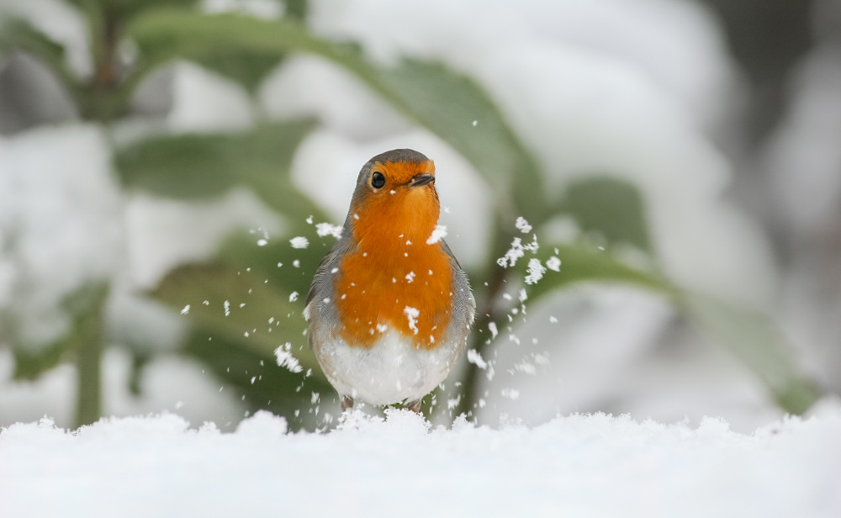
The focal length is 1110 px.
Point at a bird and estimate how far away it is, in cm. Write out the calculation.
Position in the image: (389, 290)
Opposite edges: (382, 404), (402, 149)
Apparent size = √((402 - 382)² + (404 - 149)²) = 256 px
Actual size ≈ 10.7 cm
Distance = focal length × actual size / apparent size = 1110 × 10.7 / 256 = 46.4 cm
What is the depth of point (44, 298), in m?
0.579
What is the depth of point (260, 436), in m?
0.479
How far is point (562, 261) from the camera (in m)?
0.566
